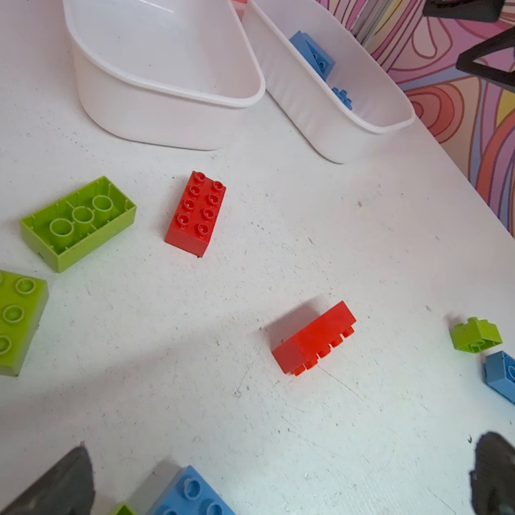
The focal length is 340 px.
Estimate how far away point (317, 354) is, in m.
0.243
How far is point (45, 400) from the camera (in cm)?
18.3
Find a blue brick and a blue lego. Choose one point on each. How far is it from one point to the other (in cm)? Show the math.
Blue brick: pixel (510, 378), depth ≈ 33.6 cm
Blue lego: pixel (320, 53), depth ≈ 48.2 cm
Gap in the image plane ≈ 42.6 cm
Depth gap = 48.2 − 33.6 = 14.6 cm
Straight-line distance = √(gap in the image plane² + depth gap²) = √(42.6² + 14.6²) = 45.0 cm
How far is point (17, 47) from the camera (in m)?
0.291
